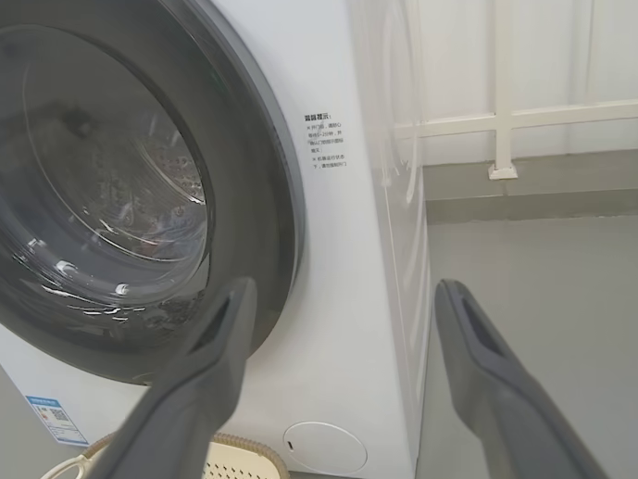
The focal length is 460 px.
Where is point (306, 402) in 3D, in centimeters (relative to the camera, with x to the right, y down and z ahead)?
(-1.7, 19.7, 54.0)

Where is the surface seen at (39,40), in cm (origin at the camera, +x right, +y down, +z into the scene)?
(-25.2, -17.9, 41.6)

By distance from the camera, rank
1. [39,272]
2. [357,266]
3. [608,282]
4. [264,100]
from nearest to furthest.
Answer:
[264,100]
[357,266]
[39,272]
[608,282]

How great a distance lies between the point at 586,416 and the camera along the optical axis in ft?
2.075

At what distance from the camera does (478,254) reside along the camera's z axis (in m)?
1.072

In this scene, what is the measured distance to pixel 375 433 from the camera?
0.538 m

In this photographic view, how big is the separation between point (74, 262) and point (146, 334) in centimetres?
14.7

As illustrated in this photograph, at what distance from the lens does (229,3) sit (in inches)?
13.58

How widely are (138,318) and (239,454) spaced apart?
0.206 m

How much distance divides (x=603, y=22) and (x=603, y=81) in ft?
0.452

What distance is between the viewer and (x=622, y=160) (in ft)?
3.956

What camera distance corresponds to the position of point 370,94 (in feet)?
1.213

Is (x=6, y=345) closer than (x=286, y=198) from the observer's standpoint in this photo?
No

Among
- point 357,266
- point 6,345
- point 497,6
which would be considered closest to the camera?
point 357,266

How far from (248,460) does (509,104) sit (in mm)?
1070

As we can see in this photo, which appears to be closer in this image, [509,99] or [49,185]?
[49,185]

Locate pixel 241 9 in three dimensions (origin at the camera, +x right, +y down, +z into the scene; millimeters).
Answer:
(-58, -171, 345)

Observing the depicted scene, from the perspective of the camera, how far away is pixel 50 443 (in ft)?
2.568

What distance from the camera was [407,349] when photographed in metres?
0.525

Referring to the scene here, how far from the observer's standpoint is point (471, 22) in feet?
3.755

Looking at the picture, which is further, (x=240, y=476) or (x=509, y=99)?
(x=509, y=99)

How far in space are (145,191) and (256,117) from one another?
0.246m

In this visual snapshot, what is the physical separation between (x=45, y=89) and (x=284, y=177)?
0.277 meters
